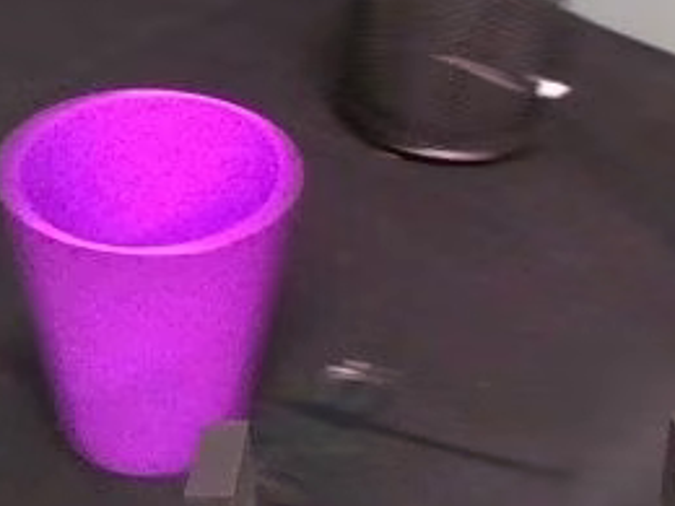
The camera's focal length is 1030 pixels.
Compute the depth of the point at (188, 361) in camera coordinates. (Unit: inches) 9.4 in
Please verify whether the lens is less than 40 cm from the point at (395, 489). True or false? True
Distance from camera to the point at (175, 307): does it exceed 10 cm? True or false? True
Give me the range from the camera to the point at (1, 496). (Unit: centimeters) 26.1 cm
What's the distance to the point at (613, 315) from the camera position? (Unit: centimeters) 33.3 cm
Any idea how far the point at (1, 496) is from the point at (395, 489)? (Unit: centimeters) 9.8 cm
